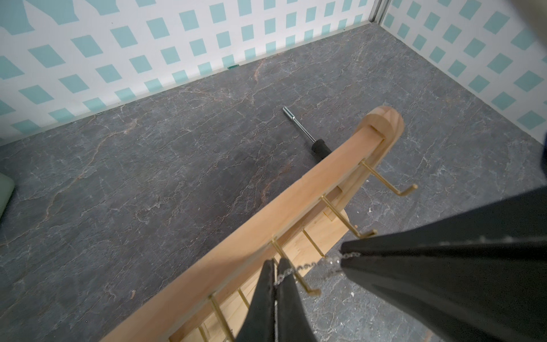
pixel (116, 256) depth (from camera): 0.26 m
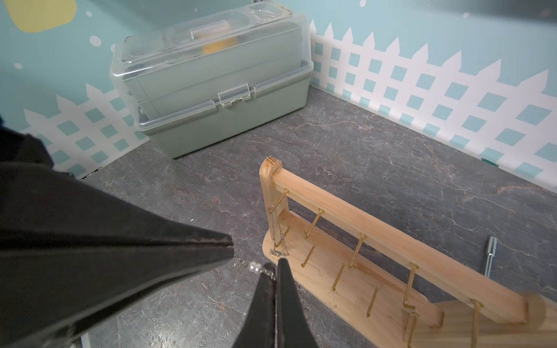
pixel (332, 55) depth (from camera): 0.58 m
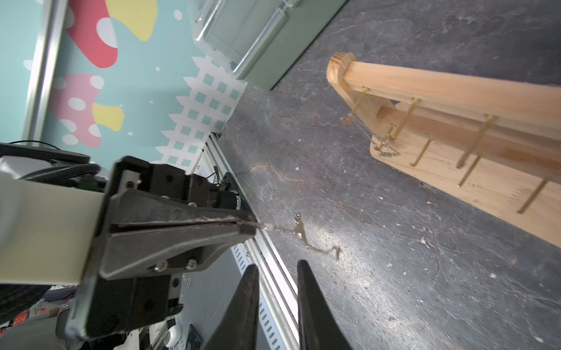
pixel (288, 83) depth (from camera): 0.49 m
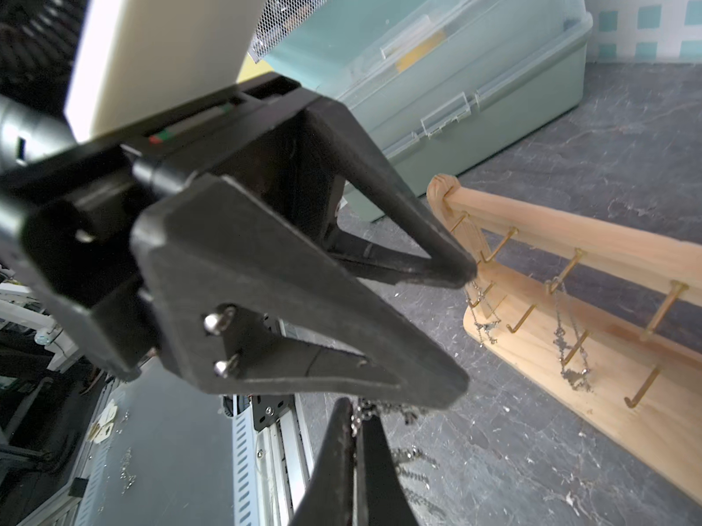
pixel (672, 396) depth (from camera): 0.23 m
